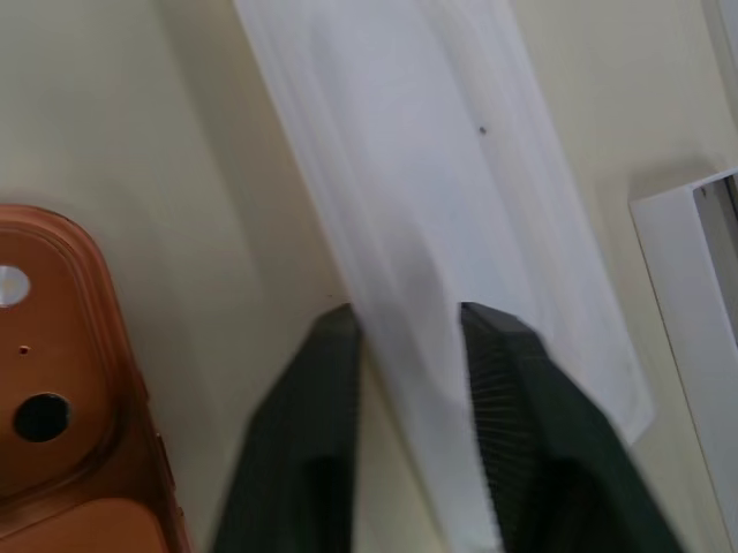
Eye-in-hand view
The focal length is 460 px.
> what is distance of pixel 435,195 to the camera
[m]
approximately 0.117m
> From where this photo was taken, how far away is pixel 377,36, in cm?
approximately 11.3cm
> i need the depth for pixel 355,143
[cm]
approximately 10.4cm
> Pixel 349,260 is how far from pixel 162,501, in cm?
approximately 5.9cm
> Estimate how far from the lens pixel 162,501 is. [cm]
approximately 8.1cm
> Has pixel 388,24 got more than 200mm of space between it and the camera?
no
